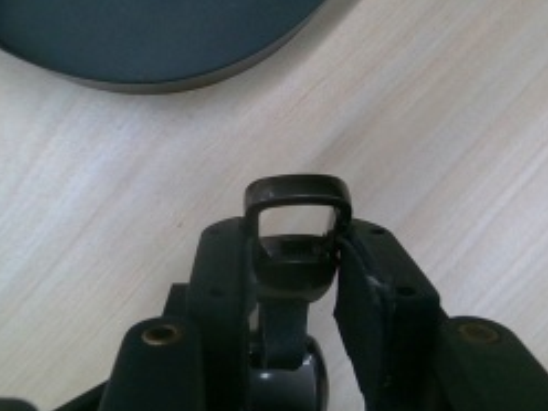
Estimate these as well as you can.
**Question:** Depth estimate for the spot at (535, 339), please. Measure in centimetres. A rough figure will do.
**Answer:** 19 cm

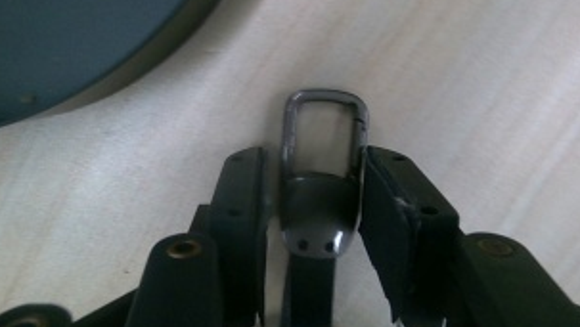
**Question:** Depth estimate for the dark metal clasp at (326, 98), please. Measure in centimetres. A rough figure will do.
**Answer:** 11 cm

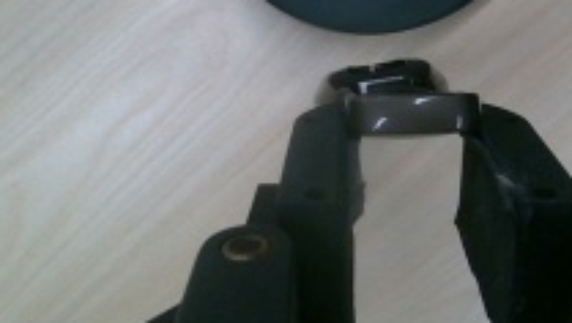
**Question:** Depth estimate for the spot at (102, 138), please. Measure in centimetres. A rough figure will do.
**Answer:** 28 cm

